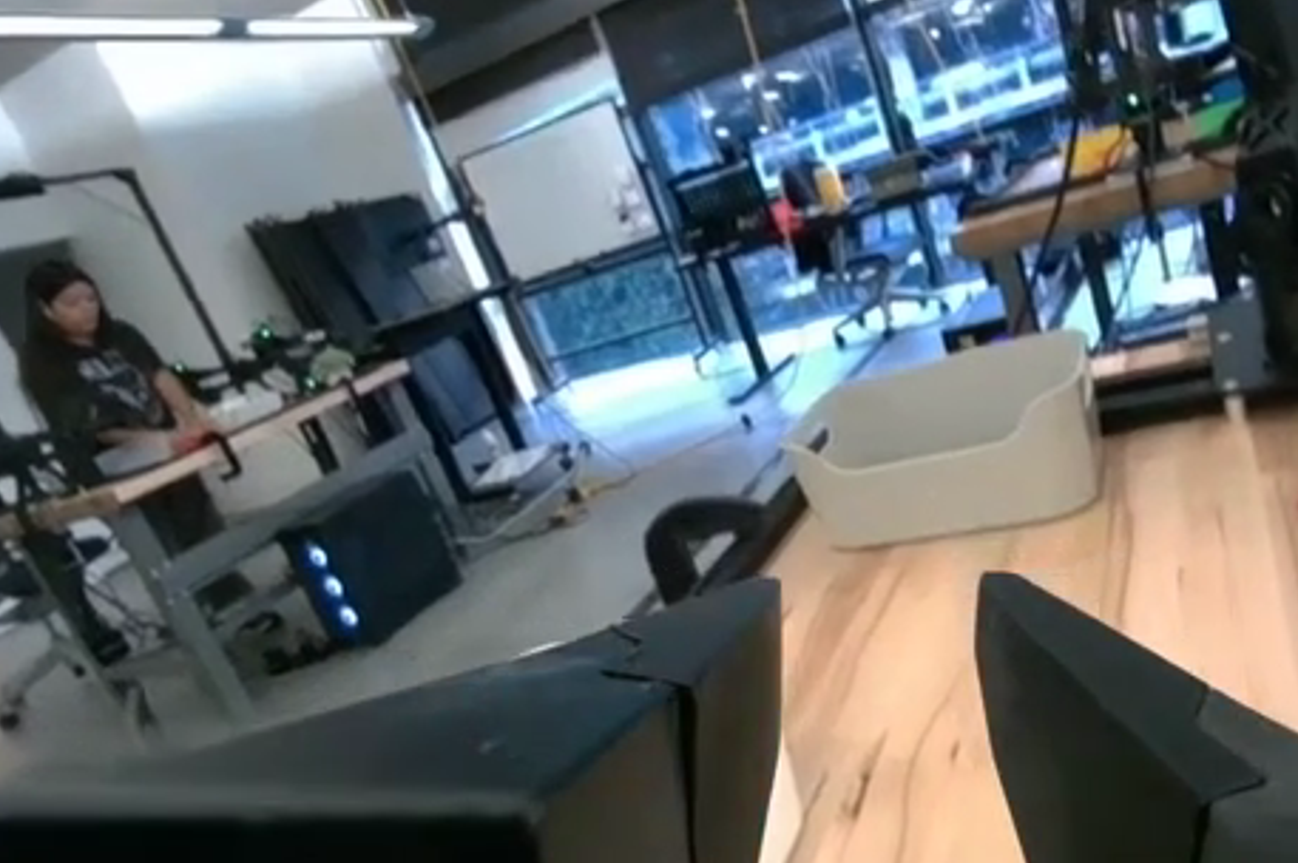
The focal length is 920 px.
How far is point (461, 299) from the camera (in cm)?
444.8
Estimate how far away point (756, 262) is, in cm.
443.2
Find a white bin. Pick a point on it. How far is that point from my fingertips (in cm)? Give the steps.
Where the fingertips would meet: pixel (875, 619), depth ≈ 11.0 cm
White bin: pixel (930, 475), depth ≈ 57.2 cm
Forward = object depth − fingertip depth = 57.2 − 11.0 = 46.2 cm
Right of the fingertips ≈ 7.6 cm
Down from the fingertips ≈ -0.9 cm
Distance = √(forward² + right² + down²) = √(46.2² + 7.6² + (-0.9)²) = 46.8 cm
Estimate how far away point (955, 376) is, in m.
0.68
